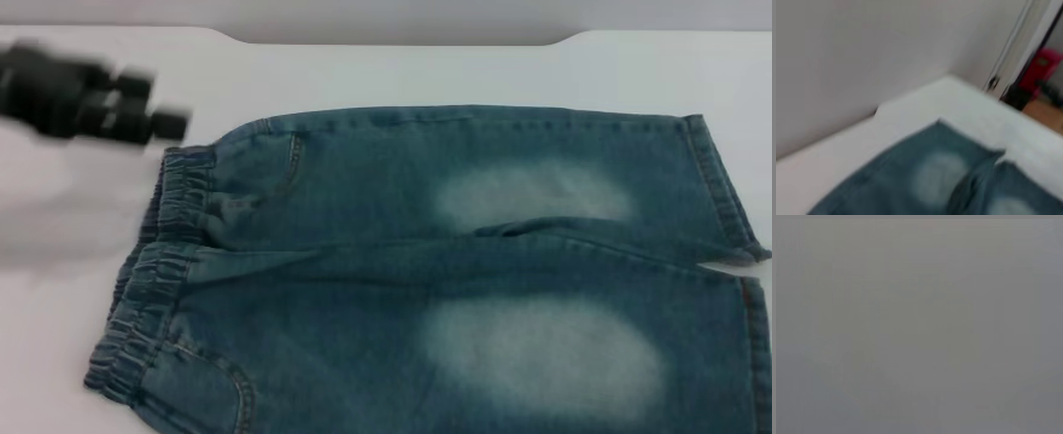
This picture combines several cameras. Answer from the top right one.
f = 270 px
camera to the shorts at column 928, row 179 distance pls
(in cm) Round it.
48 cm
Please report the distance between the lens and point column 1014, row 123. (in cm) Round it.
77 cm
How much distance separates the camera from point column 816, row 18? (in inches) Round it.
14 in
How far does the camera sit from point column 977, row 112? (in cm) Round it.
76 cm
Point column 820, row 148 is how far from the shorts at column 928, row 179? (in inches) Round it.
8 in
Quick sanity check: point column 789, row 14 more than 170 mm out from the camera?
Yes
